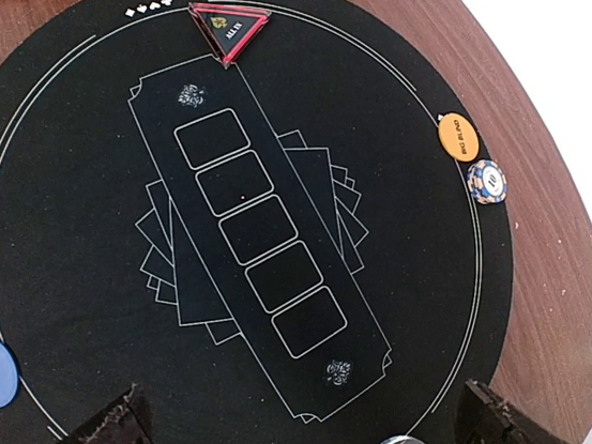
1. what's the forward distance to the chip at (487, 186) from the fingertips along the gripper's axis
[centimeters]
About 21.9cm
2. How far laterally do the gripper fingers have to travel to be aligned with the chip at (487, 186)? [centimeters]
Right by 16.3cm
